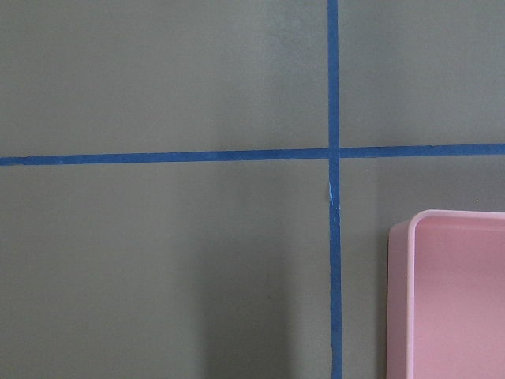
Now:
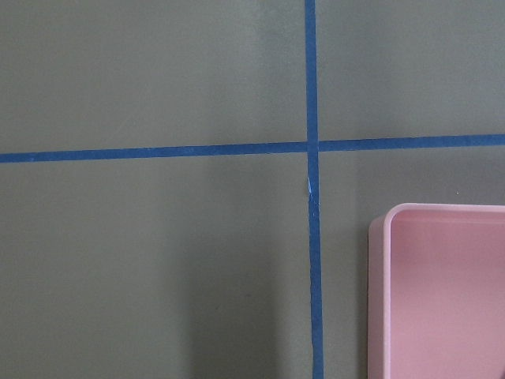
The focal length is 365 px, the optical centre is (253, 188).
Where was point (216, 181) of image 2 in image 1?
[239, 186]
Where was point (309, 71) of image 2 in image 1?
[331, 80]
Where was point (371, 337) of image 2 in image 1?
[390, 341]
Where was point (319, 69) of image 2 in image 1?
[340, 77]
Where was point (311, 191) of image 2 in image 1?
[332, 197]
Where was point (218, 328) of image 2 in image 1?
[239, 329]
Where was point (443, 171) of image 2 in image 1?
[463, 179]
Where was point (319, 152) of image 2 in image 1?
[341, 159]
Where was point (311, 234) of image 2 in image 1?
[331, 238]
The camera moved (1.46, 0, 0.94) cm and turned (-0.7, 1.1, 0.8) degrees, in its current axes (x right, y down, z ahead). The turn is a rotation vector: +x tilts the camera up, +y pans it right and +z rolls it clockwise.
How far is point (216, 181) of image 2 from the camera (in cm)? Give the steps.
Same point in image 1: (239, 186)
Lens distortion: small
With the camera's turn undone = (239, 186) rotated by (0.7, -1.1, -0.8) degrees = (232, 182)
Shift in x = 232 - 216 = 16 px
Pixels from centre = 232 - 253 = -21 px
Depth = (focal length * move right - pixels from centre * move ahead) / shift = (365 * 1.46 - (-21) * 0.94) / 16 = (532.9 - (-19.74)) / 16 = 552.64 / 16 = 34.5 cm
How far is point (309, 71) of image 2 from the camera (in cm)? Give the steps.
Same point in image 1: (331, 80)
Lens distortion: small
With the camera's turn undone = (331, 80) rotated by (0.7, -1.1, -0.8) degrees = (322, 75)
Shift in x = 322 - 309 = 13 px
Pixels from centre = 322 - 253 = 69 px
Depth = (focal length * move right - pixels from centre * move ahead) / shift = (365 * 1.46 - 69 * 0.94) / 13 = (532.9 - 64.86) / 13 = 468.04 / 13 = 36.0 cm
